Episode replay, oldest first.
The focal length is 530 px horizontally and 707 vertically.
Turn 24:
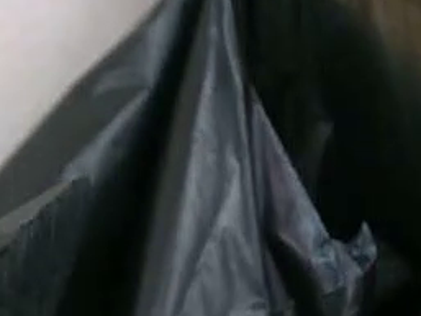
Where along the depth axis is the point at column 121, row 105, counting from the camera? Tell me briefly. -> It's roughly 20.5cm from the lens.
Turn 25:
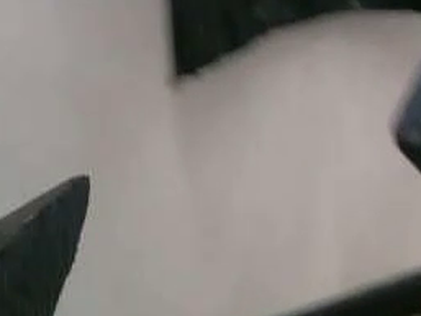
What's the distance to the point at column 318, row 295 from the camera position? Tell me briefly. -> It's roughly 57.3cm from the lens.
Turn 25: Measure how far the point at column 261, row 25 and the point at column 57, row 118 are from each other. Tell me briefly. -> My estimate is 17.0cm.
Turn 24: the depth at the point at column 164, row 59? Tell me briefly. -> Depth: 21.4cm.
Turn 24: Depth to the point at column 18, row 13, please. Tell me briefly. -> I'd estimate 23.5cm.
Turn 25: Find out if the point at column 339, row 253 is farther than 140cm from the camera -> no
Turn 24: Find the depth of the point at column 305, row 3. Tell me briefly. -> Estimated at 23.9cm.
